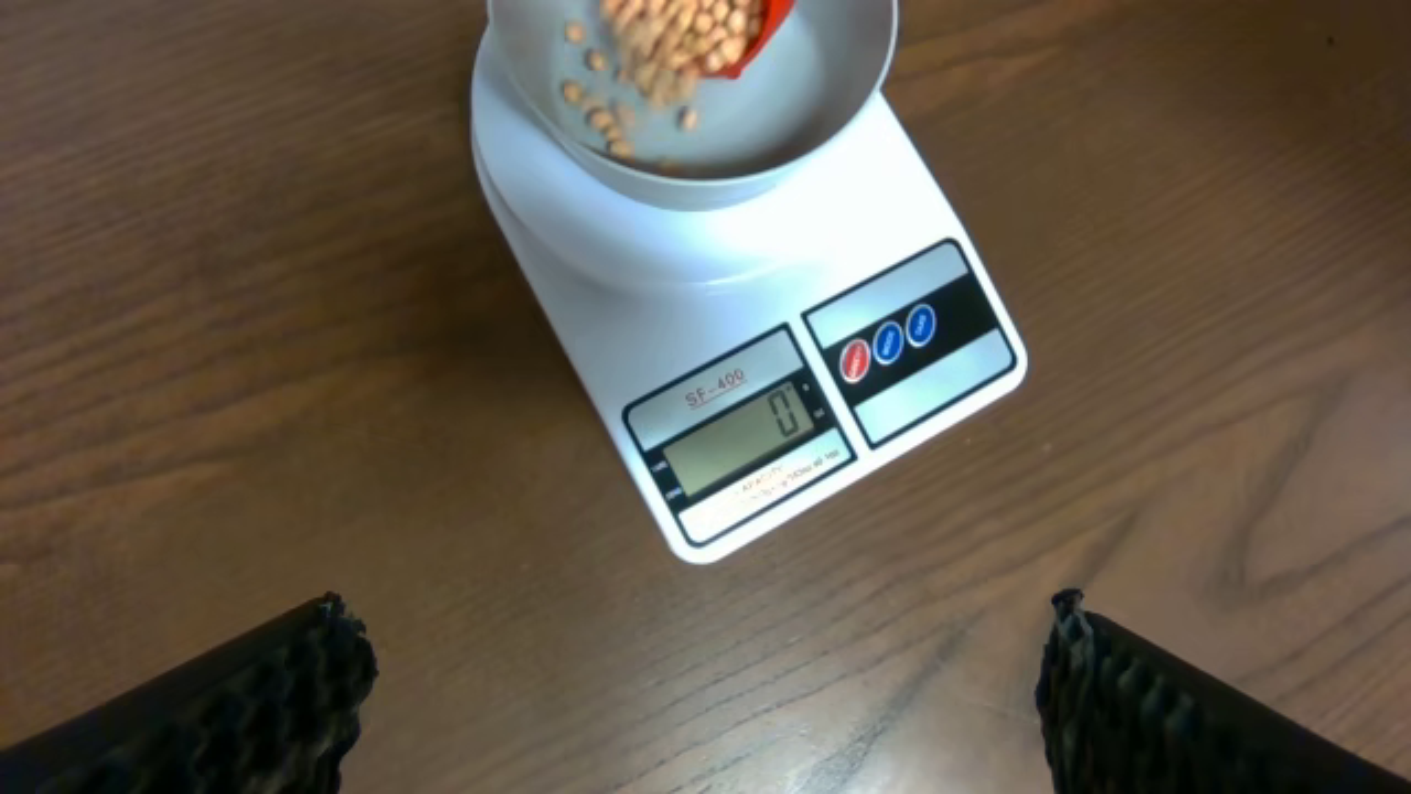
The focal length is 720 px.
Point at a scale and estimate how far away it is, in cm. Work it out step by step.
Position in the image: (785, 331)
Opposite edges: (552, 323), (905, 137)
Span in the image = sqrt((905 - 552)**2 + (323 - 137)**2) = 399 px
True span ~ 15.0 cm
Depth = focal length * true span / span in the image = 720 * 15.0 / 399 = 27.1 cm
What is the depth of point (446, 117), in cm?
28.3
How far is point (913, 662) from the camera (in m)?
0.261
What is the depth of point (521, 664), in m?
0.250
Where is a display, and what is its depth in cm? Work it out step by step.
Position in the image: (766, 422)
Opposite edges: (676, 472), (802, 404)
Span in the image = sqrt((802 - 676)**2 + (472 - 404)**2) = 143 px
True span ~ 5.1 cm
Depth = focal length * true span / span in the image = 720 * 5.1 / 143 = 25.7 cm
